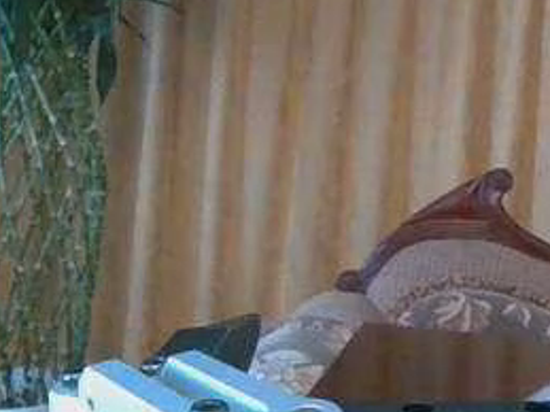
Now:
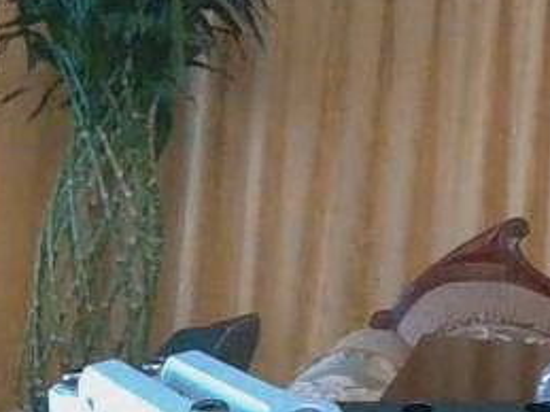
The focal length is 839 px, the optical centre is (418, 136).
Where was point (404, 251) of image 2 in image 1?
[378, 205]
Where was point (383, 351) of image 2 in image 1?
[346, 319]
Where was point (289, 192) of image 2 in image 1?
[254, 140]
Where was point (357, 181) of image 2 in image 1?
[328, 128]
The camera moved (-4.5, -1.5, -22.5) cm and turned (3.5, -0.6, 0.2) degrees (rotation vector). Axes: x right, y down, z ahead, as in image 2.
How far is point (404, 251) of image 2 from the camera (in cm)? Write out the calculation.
Match in image 1: (378, 205)
Lens distortion: small
Corrected for the turn = (378, 205) rotated by (-3.5, 0.6, -0.2) degrees = (387, 257)
Parallax in x = 387 - 404 = -17 px
Pixels from centre = 387 - 418 = -31 px
Depth = (focal length * move right - pixels from centre * move ahead) / parallax = (839 * (-4.5) - (-31) * (-22.5)) / (-17) = (-3775.5 - 697.5) / (-17) = -4473 / (-17) = 263.1 cm
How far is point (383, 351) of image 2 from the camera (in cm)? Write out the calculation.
Match in image 1: (346, 319)
Lens distortion: small
Corrected for the turn = (346, 319) rotated by (-3.5, 0.6, -0.2) degrees = (355, 374)
Parallax in x = 355 - 383 = -28 px
Pixels from centre = 355 - 418 = -63 px
Depth = (focal length * move right - pixels from centre * move ahead) / parallax = (839 * (-4.5) - (-63) * (-22.5)) / (-28) = (-3775.5 - 1417.5) / (-28) = -5193 / (-28) = 185.5 cm
